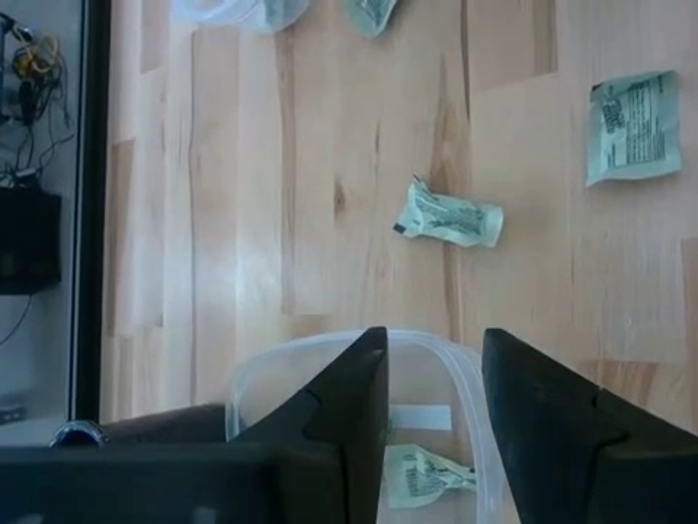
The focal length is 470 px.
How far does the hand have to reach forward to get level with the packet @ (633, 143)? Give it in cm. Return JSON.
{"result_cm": 9.9}
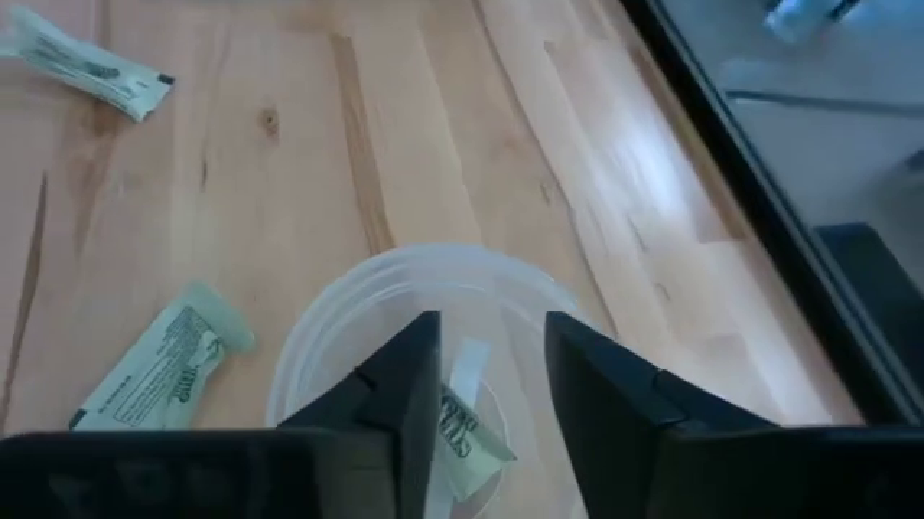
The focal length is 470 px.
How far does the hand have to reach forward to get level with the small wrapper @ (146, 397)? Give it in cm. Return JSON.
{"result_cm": 2.9}
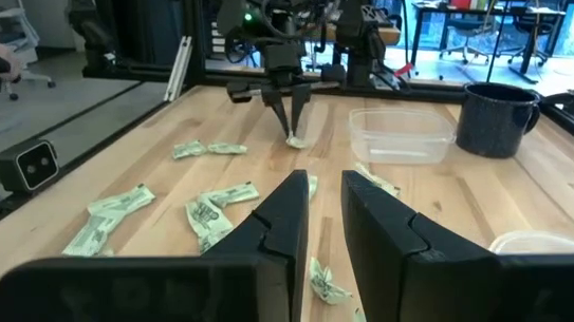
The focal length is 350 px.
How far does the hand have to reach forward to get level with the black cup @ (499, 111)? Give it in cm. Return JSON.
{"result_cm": 34.9}
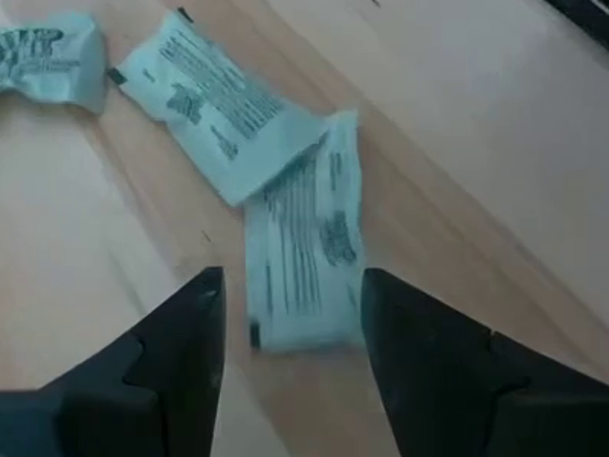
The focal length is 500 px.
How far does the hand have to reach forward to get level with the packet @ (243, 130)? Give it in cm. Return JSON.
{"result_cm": 3.6}
